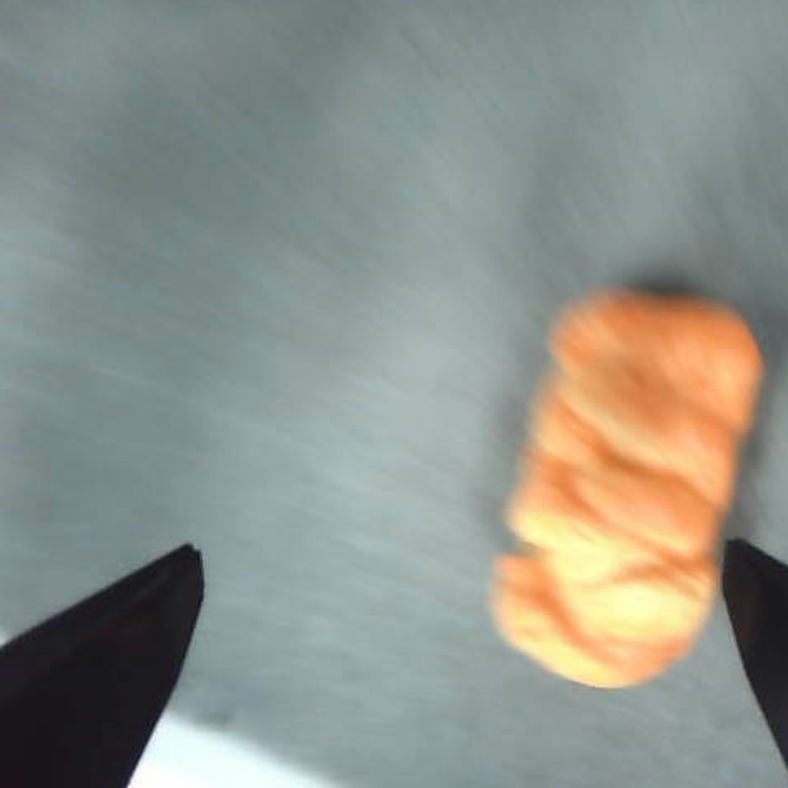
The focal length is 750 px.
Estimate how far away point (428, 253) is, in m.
0.267
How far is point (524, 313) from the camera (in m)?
0.255
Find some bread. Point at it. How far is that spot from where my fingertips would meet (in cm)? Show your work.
Where the fingertips would meet: pixel (468, 566), depth ≈ 12.3 cm
Bread: pixel (632, 479), depth ≈ 21.0 cm
Ahead = object depth - fingertip depth = 21.0 - 12.3 = 8.7 cm
Right of the fingertips ≈ 4.7 cm
Down from the fingertips ≈ -0.4 cm
Distance = √(ahead² + right² + down²) = √(8.7² + 4.7² + (-0.4)²) = 9.9 cm
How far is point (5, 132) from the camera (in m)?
0.330
